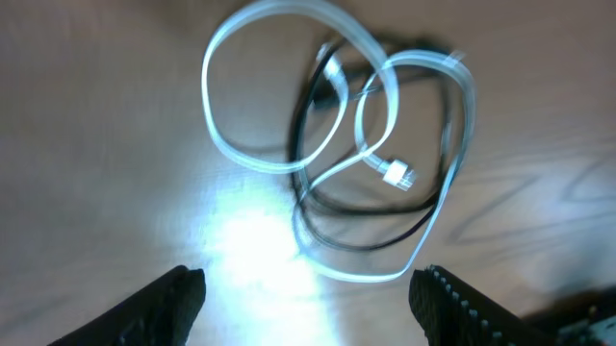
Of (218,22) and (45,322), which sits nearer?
(218,22)

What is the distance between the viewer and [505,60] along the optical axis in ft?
0.829

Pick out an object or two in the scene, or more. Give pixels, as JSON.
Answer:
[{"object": "black cable", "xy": [306, 103]}]

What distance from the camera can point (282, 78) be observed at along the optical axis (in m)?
0.211

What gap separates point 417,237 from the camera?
0.955 feet

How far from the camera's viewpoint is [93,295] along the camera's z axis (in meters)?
0.227

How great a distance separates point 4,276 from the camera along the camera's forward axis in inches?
8.10

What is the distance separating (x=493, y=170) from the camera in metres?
0.289

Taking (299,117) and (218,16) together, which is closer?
(218,16)

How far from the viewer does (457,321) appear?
76 millimetres

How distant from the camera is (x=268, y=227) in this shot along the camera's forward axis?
246 millimetres

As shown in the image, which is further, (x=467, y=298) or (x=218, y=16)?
(x=218, y=16)

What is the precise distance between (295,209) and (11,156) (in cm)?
18.2

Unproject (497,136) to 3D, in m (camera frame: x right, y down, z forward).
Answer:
(0.166, -0.032, 0.277)

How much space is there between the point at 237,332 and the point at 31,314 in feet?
0.489

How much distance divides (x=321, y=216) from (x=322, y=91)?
9.9cm

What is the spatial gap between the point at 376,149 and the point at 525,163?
0.161 m

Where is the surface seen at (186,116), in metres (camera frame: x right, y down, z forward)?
(-0.081, -0.037, 0.203)
